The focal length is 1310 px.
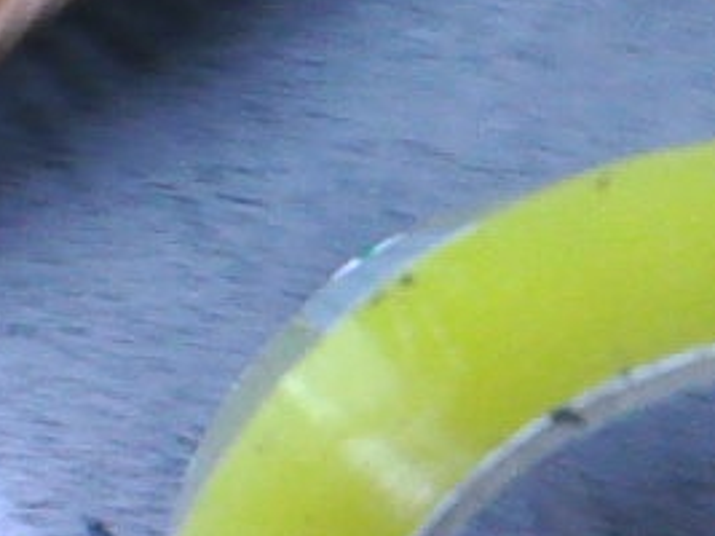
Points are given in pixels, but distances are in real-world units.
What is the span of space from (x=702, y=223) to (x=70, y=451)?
0.18 meters

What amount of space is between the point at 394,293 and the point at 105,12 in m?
0.19

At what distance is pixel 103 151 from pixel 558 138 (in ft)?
0.30

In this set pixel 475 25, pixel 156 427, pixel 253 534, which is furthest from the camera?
pixel 475 25

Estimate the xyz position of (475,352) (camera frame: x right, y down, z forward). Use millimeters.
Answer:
(8, 6, 88)

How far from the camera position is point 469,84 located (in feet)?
0.89

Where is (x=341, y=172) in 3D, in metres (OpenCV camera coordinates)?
(-0.003, -0.019, 0.266)

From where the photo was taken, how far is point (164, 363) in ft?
0.84

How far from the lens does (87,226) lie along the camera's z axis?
0.852 feet

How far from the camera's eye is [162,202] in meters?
0.26

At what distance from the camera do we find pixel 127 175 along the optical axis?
0.26 m

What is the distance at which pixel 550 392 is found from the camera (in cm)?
8.8

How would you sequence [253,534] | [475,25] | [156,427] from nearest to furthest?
[253,534], [156,427], [475,25]

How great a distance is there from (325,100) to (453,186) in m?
0.03

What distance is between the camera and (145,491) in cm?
25.1

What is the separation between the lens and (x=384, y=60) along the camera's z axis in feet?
0.89

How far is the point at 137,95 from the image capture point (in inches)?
10.44

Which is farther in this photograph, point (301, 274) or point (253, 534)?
point (301, 274)

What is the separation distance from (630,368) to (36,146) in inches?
7.67

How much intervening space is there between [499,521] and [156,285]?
0.08 meters

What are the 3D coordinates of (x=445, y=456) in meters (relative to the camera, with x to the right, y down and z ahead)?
(0.006, 0.013, 0.088)
